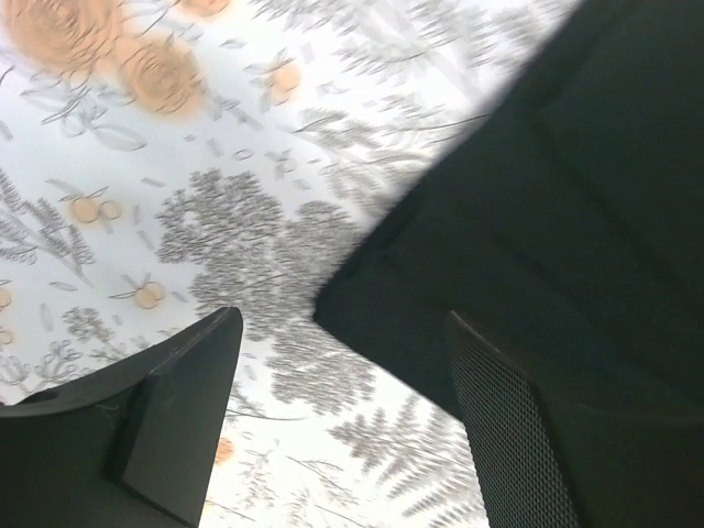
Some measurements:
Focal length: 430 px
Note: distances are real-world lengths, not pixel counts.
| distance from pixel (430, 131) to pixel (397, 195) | 3.2 cm |
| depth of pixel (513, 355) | 9.9 cm |
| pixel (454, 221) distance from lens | 20.7 cm |
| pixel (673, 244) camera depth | 22.2 cm |
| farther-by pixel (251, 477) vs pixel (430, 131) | 4.7 cm |
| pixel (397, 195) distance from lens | 20.2 cm |
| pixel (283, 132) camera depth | 18.9 cm |
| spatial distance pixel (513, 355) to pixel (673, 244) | 18.4 cm |
